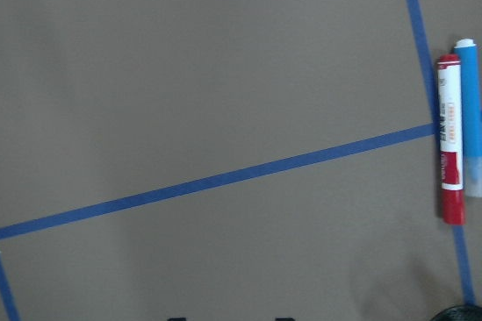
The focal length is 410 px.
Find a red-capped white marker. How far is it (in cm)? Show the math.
Position in the image: (449, 62)
Edges: (448, 54), (453, 224)
Apparent span = √((453 - 448)² + (224 - 54)²) = 170 px
Actual span ≈ 15.3 cm
Distance = focal length × actual span / apparent span = 410 × 15.3 / 170 = 36.9 cm
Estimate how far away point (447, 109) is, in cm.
35.7
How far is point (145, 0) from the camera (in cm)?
34.5
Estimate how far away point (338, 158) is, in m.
0.362
